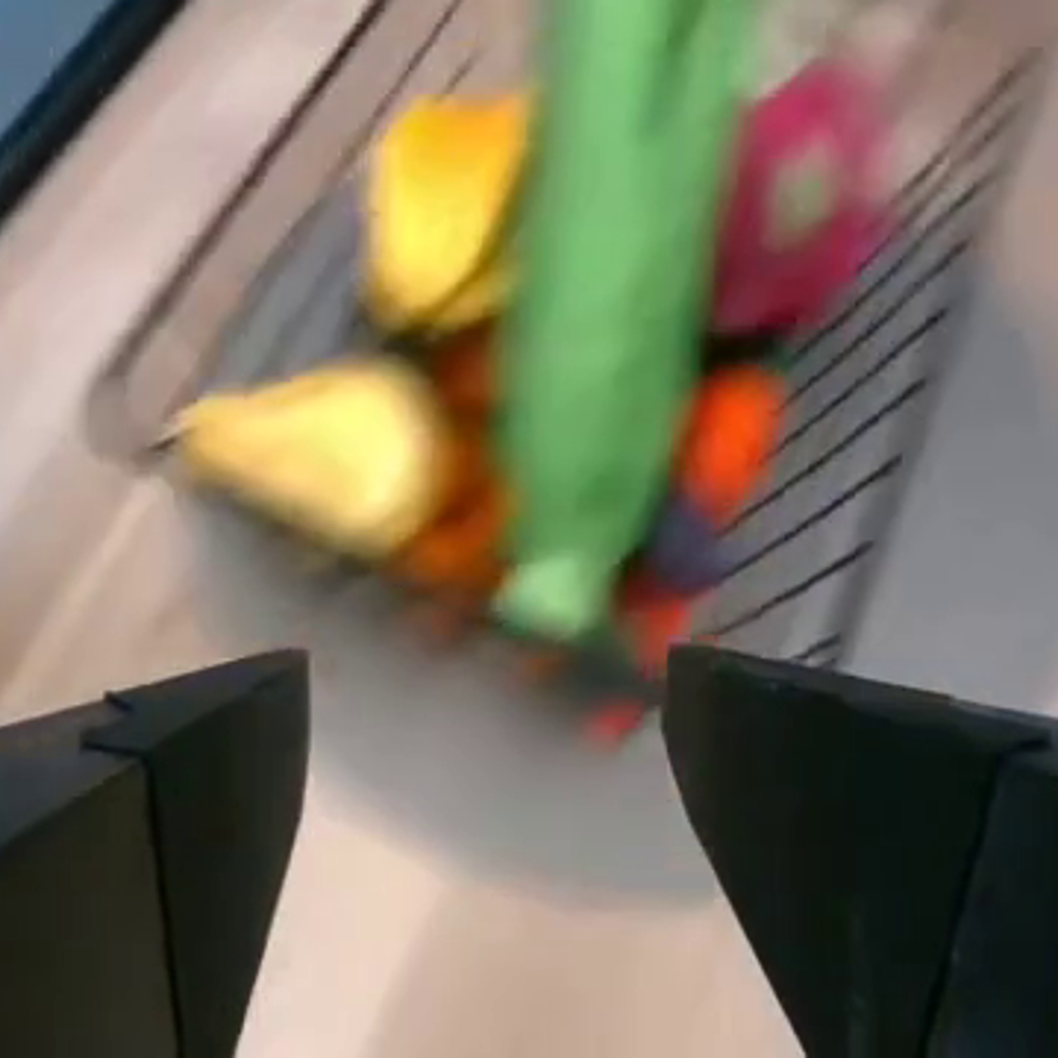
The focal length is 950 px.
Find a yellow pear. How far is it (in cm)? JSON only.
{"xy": [315, 445], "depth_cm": 34.2}
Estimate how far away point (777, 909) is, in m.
0.09
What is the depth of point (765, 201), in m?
0.34
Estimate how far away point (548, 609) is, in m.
0.32
